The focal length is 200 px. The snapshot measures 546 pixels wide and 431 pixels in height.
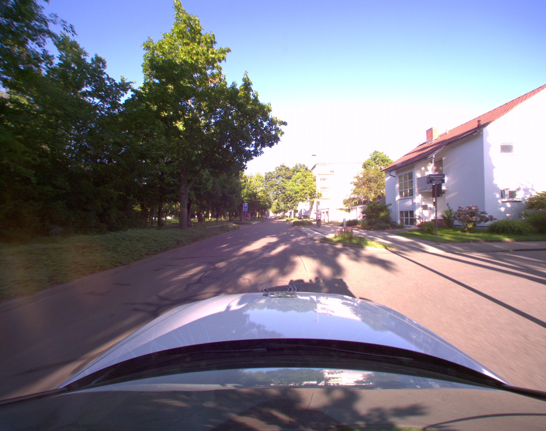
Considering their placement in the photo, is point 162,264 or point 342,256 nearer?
point 162,264

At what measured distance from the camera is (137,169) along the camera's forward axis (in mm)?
15455

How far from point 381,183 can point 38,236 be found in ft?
139

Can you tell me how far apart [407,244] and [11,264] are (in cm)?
1324

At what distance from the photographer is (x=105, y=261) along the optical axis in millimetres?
6048

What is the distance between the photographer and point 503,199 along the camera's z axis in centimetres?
1289

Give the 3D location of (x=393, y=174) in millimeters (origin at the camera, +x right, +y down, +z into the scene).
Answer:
(12727, -4323, 22349)

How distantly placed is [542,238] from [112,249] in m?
18.4

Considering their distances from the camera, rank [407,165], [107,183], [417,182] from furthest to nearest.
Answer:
[407,165] → [417,182] → [107,183]

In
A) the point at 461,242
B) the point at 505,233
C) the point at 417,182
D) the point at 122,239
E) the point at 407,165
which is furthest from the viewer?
the point at 407,165

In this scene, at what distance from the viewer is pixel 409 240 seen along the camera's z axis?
10.6 metres

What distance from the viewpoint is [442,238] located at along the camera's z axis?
1045 cm

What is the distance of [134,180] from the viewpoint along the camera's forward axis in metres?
14.7

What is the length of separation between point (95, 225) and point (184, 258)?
32.1 ft

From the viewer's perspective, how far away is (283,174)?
5061 centimetres

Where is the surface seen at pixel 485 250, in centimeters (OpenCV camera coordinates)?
(832, 143, 813)

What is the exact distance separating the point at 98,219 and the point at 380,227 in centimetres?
2102

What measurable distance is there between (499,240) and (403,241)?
413 cm

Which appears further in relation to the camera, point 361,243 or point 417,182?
point 417,182

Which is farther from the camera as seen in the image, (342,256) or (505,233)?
(505,233)

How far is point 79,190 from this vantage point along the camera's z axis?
40.0ft

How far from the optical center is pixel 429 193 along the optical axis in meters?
16.9

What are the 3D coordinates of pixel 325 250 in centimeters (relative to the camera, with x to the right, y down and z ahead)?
(208, 153, 866)
